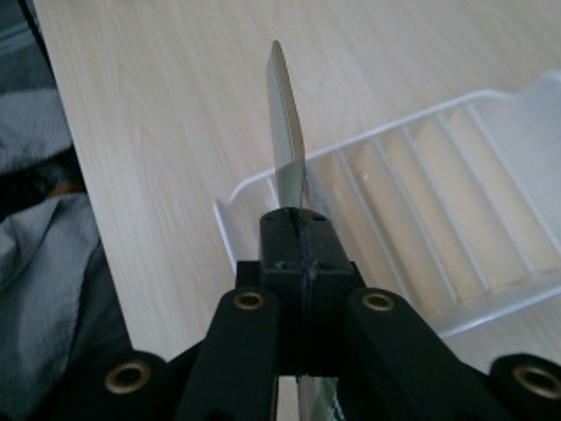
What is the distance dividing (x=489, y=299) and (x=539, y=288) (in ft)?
0.106

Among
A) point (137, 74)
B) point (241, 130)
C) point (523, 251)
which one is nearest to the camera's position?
point (523, 251)

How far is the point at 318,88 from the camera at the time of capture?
0.365 m

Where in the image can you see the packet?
[286,123]

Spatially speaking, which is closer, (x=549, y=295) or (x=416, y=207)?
(x=549, y=295)

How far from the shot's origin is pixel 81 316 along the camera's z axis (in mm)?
409

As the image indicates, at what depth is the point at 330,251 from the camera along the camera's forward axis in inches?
3.45

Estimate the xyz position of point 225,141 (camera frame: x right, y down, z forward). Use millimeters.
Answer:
(-52, -65, 355)

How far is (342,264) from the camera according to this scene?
0.271ft

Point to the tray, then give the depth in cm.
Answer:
[497, 158], 31.6 cm

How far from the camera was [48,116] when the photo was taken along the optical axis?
47.6cm

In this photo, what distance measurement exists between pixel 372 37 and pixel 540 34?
151mm

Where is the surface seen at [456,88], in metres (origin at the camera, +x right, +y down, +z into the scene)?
(0.159, -0.111, 0.357)

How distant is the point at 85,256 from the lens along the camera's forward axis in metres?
0.409

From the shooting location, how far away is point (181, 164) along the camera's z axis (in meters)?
0.351

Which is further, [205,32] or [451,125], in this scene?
[205,32]

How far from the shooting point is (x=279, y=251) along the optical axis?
0.088 m

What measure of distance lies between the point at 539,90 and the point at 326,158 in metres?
0.146

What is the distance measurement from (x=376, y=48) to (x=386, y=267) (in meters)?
0.212
